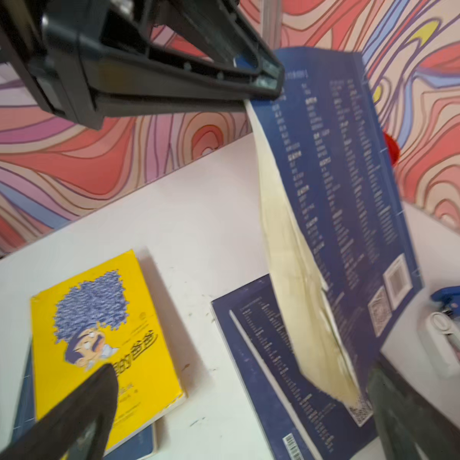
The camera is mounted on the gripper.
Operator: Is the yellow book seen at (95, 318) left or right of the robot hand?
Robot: Going by the photo, left.
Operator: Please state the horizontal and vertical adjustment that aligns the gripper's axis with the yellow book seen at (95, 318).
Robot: Go 192 millimeters left and 152 millimeters down.
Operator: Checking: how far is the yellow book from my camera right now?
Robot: Roughly 326 millimeters.
